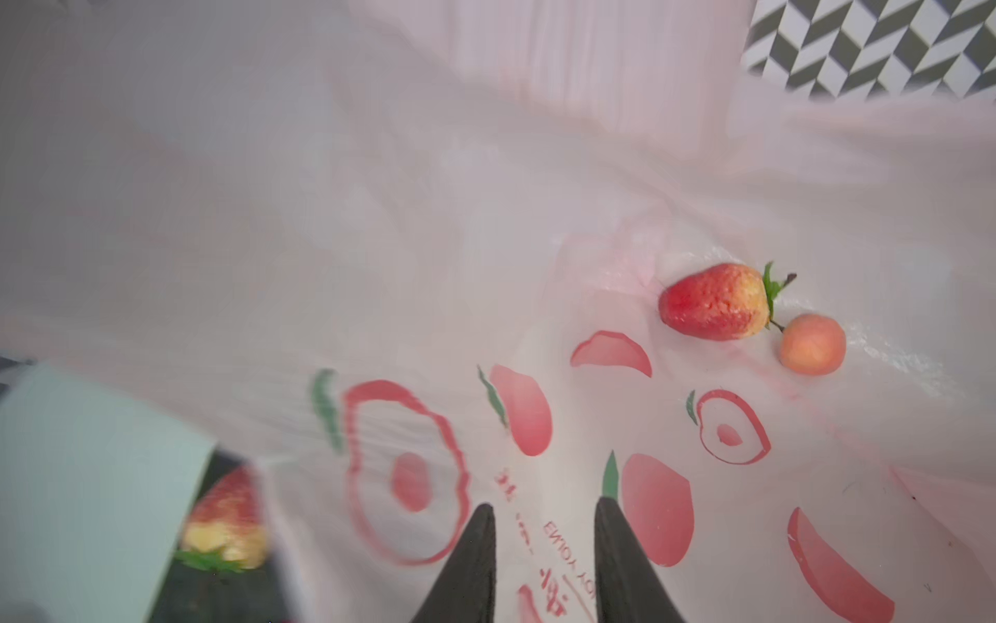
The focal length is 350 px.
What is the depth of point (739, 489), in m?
0.223
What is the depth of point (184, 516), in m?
0.276
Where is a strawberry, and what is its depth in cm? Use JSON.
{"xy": [713, 301], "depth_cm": 26.1}
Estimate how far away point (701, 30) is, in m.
0.316
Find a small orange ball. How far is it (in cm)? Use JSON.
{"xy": [814, 344], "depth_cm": 24.8}
